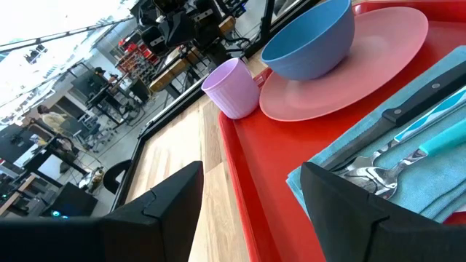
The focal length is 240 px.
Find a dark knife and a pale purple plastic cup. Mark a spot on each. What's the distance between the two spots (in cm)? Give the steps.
Dark knife: at (397, 116), depth ≈ 18.8 cm
Pale purple plastic cup: at (230, 87), depth ≈ 41.9 cm
Gap in the image plane ≈ 15.4 cm
Depth gap = 41.9 − 18.8 = 23.1 cm
Total distance = √(gap in the image plane² + depth gap²) = √(15.4² + 23.1²) = 27.8 cm
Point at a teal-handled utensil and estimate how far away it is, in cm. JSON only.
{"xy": [376, 178], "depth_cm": 20.5}
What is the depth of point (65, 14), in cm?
451.7
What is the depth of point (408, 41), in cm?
29.5
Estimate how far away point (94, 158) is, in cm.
480.8
